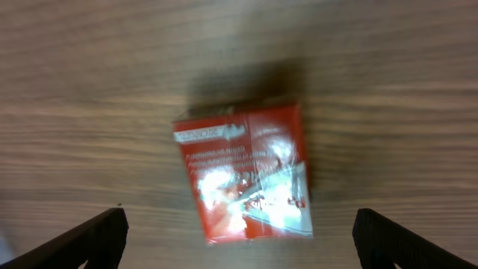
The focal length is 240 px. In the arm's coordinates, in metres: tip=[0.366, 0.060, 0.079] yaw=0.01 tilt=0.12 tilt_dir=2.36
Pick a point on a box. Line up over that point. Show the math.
Box: at (240, 140)
Where the gripper would land: (243, 167)
Offset right in the picture ≈ -0.003 m
Offset up in the picture ≈ 0.016 m
Picture right, in the arm's axes = (cos(yaw), sin(yaw)) = (cos(0.01), sin(0.01)) = (1.000, 0.010)
Picture up, in the arm's axes = (-sin(yaw), cos(yaw)) = (-0.010, 1.000)
Move = offset right · picture right + offset up · picture up = -0.003 · (1.000, 0.010) + 0.016 · (-0.010, 1.000) = (-0.003, 0.016) m
Target = tip + move = (0.366, 0.060) + (-0.003, 0.016) = (0.363, 0.076) m
Distance to move = √((-0.003)² + 0.016²) = 0.016 m
Already lined up (within 0.02 m)? 0.016 < 0.02, so yes
